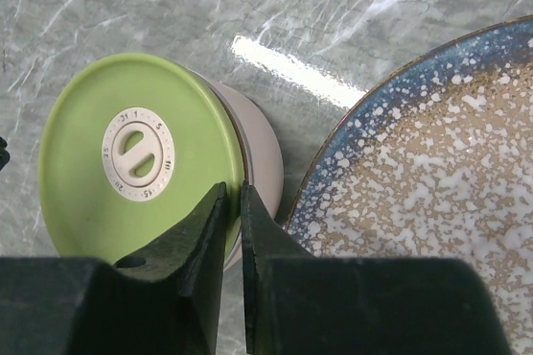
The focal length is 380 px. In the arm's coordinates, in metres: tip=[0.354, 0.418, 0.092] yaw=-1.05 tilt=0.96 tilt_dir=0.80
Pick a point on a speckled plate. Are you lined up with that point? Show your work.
Speckled plate: at (432, 168)
Where the gripper would land if lowered vertically: (233, 193)
Error right in the image: about 0.075 m
Error up in the image: about 0.009 m
Image right, in the arm's axes = (cos(yaw), sin(yaw)) = (cos(-1.05), sin(-1.05)) = (0.498, -0.867)
Image up, in the arm's axes = (-sin(yaw), cos(yaw)) = (0.867, 0.498)
Move = error right * image right + error up * image up = 0.075 * (0.498, -0.867) + 0.009 * (0.867, 0.498) = (0.045, -0.061) m
Goal = tip + move = (0.354, 0.418) + (0.045, -0.061) = (0.399, 0.357) m
Distance to move = sqrt(0.045^2 + (-0.061)^2) = 0.076 m
Lined up (within 0.02 m)? 0.076 >= 0.02, so no
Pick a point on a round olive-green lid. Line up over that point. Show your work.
Round olive-green lid: at (91, 220)
Where the gripper would land if lowered vertically: (233, 193)
Error right in the image: about -0.080 m
Error up in the image: about -0.016 m
Image right, in the arm's axes = (cos(yaw), sin(yaw)) = (cos(-1.05), sin(-1.05)) = (0.498, -0.867)
Image up, in the arm's axes = (-sin(yaw), cos(yaw)) = (0.867, 0.498)
Move = error right * image right + error up * image up = -0.080 * (0.498, -0.867) + (-0.016) * (0.867, 0.498) = (-0.054, 0.061) m
Goal = tip + move = (0.354, 0.418) + (-0.054, 0.061) = (0.300, 0.479) m
Distance to move = sqrt((-0.054)^2 + 0.061^2) = 0.081 m
Lined up before moving (within 0.02 m)? 0.081 >= 0.02, so no
